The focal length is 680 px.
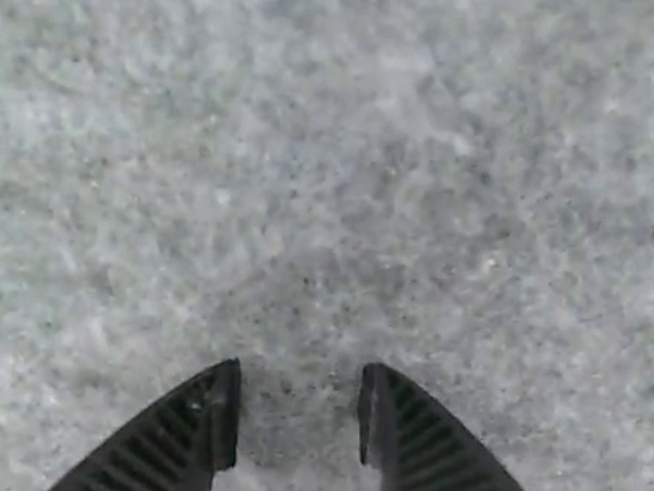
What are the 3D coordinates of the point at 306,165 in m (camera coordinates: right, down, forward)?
(-0.004, -0.014, 0.117)

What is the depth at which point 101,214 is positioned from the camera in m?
0.114

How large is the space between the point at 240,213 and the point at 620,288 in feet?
0.231

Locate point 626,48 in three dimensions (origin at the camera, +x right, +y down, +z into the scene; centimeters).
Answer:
(5.0, -3.3, 11.9)

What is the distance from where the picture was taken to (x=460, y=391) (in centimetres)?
12.8

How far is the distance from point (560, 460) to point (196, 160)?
89 millimetres

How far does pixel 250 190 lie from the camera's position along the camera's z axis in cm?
11.6

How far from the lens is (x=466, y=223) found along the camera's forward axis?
0.400 ft

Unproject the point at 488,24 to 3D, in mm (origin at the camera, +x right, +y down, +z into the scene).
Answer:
(27, -36, 116)

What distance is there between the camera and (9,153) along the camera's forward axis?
11.1 centimetres

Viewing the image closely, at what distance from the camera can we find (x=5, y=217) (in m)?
0.113

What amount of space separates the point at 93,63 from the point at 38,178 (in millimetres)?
21

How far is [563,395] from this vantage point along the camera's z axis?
0.426 feet

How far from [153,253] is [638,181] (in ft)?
0.282

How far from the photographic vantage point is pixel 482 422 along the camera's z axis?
0.129 metres

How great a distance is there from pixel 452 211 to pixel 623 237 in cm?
3.2

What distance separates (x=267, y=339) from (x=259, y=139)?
3.5 cm

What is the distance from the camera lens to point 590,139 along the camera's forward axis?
0.399 feet
